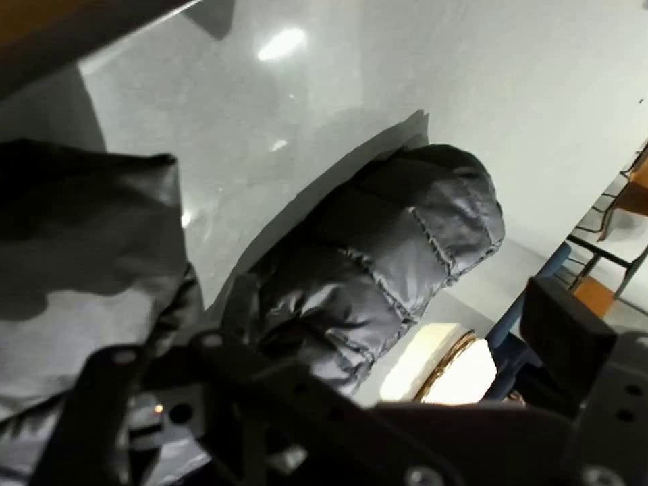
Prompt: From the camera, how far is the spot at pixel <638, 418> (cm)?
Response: 8.7 cm

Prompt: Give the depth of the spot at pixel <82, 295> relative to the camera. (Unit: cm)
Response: 14.5 cm

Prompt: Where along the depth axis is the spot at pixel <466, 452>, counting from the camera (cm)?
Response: 8.6 cm

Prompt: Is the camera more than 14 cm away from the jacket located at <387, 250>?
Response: yes

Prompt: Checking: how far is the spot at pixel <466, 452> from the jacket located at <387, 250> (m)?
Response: 0.210 m

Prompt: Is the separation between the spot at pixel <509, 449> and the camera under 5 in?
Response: yes

